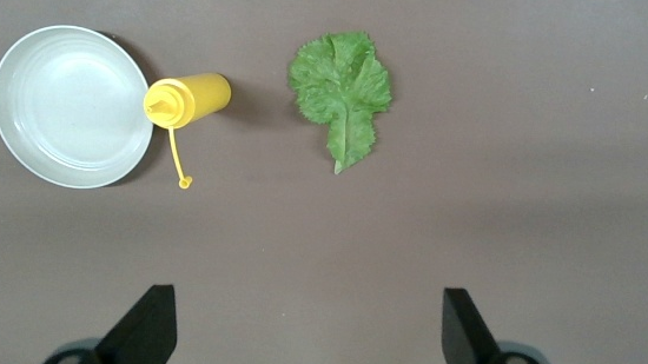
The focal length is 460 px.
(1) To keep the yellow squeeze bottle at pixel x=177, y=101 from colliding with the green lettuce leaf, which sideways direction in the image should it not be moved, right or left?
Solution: right
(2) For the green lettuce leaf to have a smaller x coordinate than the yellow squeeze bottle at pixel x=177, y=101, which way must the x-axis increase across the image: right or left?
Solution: left
